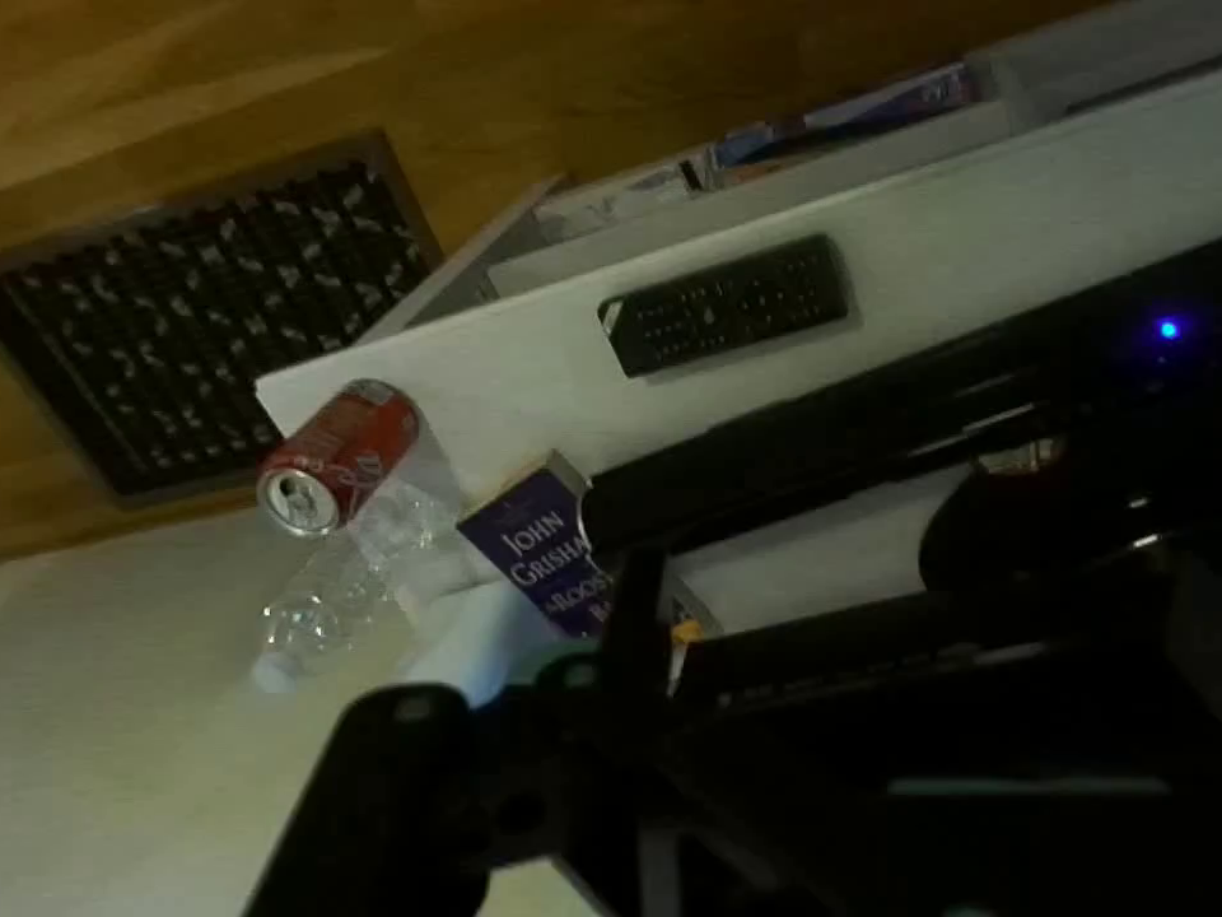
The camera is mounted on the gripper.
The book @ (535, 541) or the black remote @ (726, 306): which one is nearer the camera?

the black remote

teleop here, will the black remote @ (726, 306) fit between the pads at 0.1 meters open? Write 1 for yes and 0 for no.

1

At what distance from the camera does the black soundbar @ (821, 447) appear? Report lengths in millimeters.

607 millimeters

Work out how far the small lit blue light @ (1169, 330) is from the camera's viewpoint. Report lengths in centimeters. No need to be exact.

53 centimeters

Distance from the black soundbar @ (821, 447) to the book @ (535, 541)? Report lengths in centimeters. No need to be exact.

26 centimeters

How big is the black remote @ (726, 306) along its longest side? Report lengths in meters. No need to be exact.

0.17 meters

